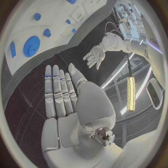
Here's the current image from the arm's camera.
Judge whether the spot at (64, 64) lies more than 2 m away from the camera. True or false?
false
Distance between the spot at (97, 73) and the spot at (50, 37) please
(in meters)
1.172 m
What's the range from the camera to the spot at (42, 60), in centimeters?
19.5 cm
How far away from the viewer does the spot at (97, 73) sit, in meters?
1.187 m
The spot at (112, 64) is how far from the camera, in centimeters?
113.5 cm
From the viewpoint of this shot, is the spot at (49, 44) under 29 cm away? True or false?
true
